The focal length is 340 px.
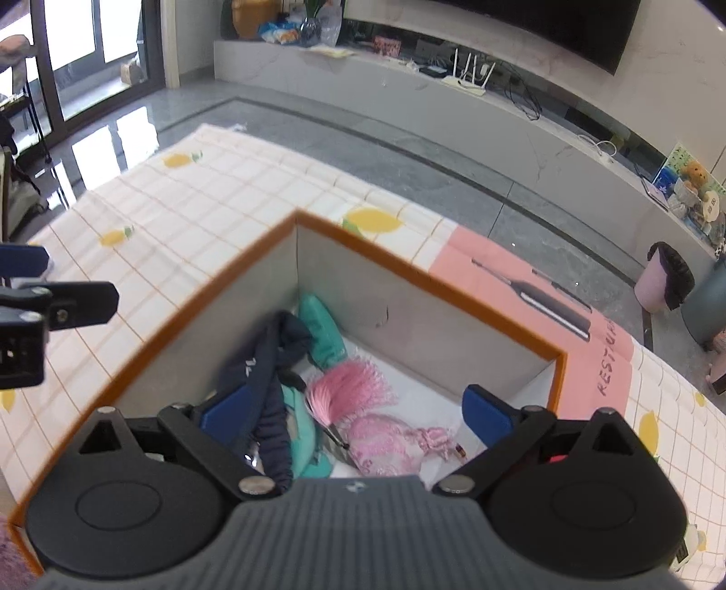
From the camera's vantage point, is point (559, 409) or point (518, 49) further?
point (518, 49)

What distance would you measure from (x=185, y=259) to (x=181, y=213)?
0.09 metres

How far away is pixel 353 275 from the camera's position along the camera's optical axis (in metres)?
0.25

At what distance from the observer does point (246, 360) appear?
0.782 feet

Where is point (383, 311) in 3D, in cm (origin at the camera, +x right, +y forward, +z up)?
(1.9, 25.8, -0.5)

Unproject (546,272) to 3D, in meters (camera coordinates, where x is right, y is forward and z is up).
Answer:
(0.636, 1.014, 0.111)

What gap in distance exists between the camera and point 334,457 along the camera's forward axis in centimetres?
22.8

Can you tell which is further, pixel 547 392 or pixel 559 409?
pixel 559 409

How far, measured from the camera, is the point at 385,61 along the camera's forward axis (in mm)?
1339

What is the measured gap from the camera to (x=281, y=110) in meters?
1.50

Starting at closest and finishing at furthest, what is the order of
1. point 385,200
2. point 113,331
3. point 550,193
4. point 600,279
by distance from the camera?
point 113,331 → point 385,200 → point 600,279 → point 550,193

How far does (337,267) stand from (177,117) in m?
1.79

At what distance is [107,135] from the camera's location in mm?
1329

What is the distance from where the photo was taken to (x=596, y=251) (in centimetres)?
115.7

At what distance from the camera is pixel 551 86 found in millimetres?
1139

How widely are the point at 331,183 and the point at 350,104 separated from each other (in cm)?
138.7

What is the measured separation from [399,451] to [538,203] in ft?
4.61

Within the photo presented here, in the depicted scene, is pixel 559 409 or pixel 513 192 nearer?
pixel 559 409

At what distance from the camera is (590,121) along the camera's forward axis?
1140 millimetres

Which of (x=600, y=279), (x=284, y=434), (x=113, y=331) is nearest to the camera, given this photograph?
(x=284, y=434)

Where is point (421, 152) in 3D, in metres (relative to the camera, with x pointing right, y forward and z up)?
(0.280, 1.361, 0.665)

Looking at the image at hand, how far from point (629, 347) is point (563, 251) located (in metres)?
0.92

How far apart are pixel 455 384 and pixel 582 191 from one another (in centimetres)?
139.2
